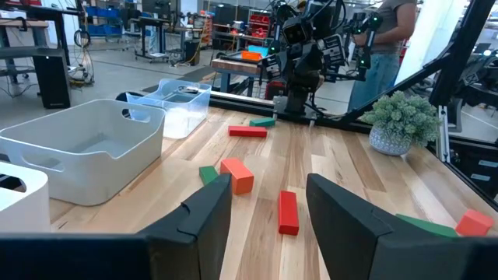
To line the gripper up with the red bar at (288,202), it needs to move 1.7 inches right.
To line the gripper up with the green block at (438,228), it needs to move 9.8 inches right.
To line the gripper up with the white tray at (89,160), it needs to move 7.7 inches left.
The camera sees the red bar at (288,202) at a depth of 14.0 inches.
